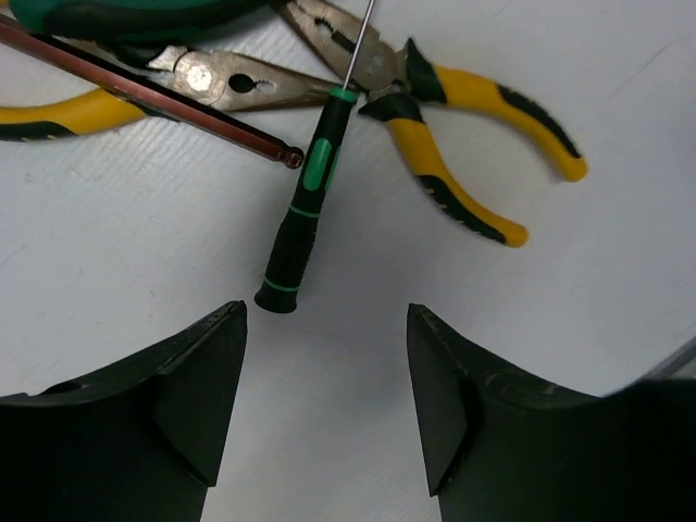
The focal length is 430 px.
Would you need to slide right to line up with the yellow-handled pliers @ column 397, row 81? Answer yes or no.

yes

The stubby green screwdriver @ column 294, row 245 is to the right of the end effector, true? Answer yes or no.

no

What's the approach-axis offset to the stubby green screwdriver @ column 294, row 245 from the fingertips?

3.8 centimeters

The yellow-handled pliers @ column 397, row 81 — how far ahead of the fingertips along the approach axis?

8.1 centimeters

